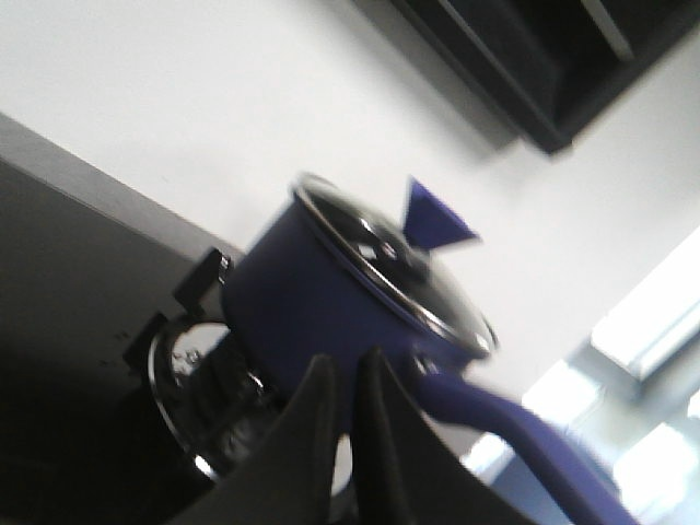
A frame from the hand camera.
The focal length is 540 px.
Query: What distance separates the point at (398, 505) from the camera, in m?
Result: approximately 0.06 m
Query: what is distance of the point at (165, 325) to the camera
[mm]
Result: approximately 377 mm
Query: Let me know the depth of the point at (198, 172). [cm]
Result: approximately 56 cm
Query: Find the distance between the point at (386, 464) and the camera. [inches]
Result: approximately 3 in
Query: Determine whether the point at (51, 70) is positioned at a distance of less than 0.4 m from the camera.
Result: no
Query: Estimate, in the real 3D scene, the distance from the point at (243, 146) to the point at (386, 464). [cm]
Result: approximately 52 cm
